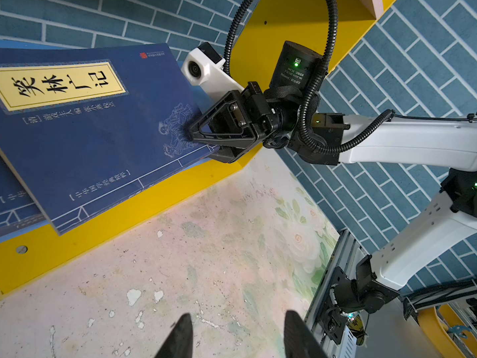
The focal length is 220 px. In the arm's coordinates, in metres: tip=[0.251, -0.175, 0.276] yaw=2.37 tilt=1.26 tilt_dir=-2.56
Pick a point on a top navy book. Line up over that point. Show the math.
Top navy book: at (83, 117)
Where the gripper would land: below the picture
Error right in the picture: about -0.108 m
Error up in the picture: about 0.148 m
Picture right, in the arm's axes = (cos(yaw), sin(yaw)) = (cos(2.37), sin(2.37)) = (-0.717, 0.697)
Picture up, in the arm's axes = (-sin(yaw), cos(yaw)) = (-0.697, -0.717)
Move = error right * picture right + error up * picture up = -0.108 * (-0.717, 0.697) + 0.148 * (-0.697, -0.717) = (-0.026, -0.181) m
Goal = tip + move = (0.251, -0.175) + (-0.026, -0.181) = (0.225, -0.356) m
Distance to move = sqrt((-0.026)^2 + (-0.181)^2) = 0.183 m
Lined up before the move (within 0.02 m)? 0.183 >= 0.02, so no
